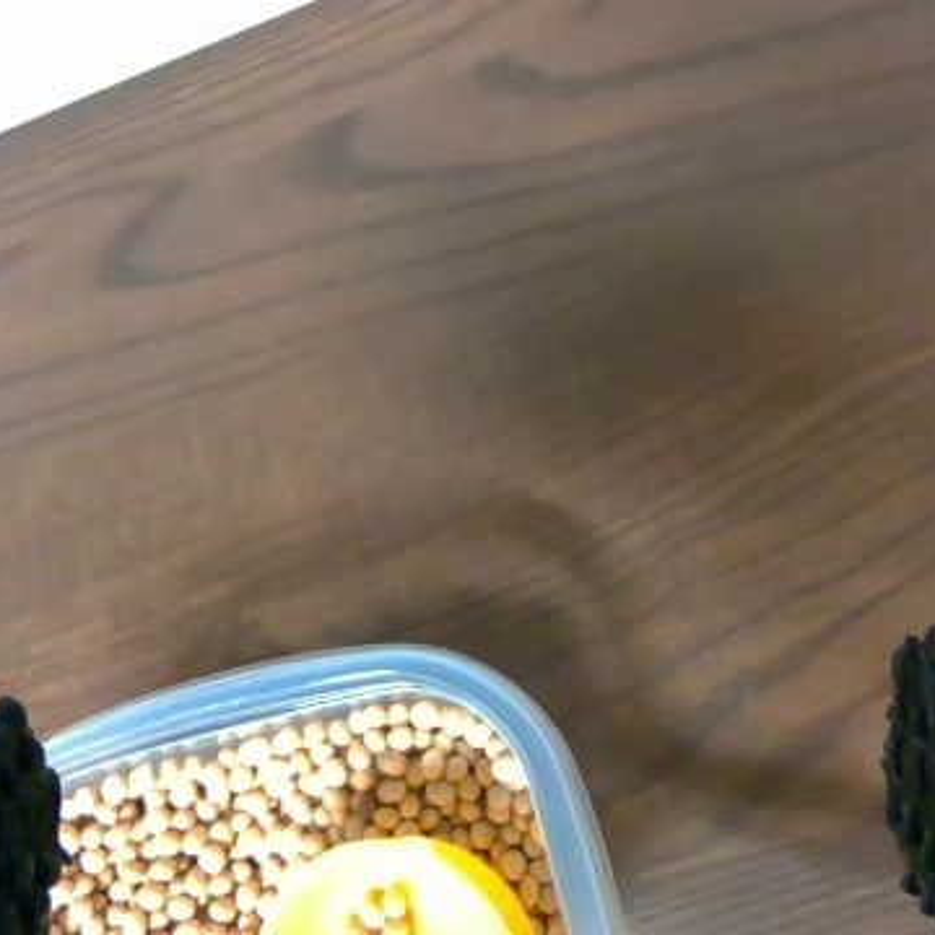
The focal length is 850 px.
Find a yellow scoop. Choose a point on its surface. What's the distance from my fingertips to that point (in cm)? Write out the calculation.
Where the fingertips would meet: pixel (437, 773), depth ~ 9.5 cm
Yellow scoop: pixel (346, 884), depth ~ 18.3 cm
Ahead = object depth - fingertip depth = 18.3 - 9.5 = 8.8 cm
Right of the fingertips ~ -2.0 cm
Down from the fingertips ~ 5.7 cm
Distance = sqrt(ahead**2 + right**2 + down**2) = sqrt(8.8**2 + (-2.0)**2 + 5.7**2) = 10.7 cm
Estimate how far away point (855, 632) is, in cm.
24.0
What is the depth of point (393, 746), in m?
0.21
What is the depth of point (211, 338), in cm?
31.9
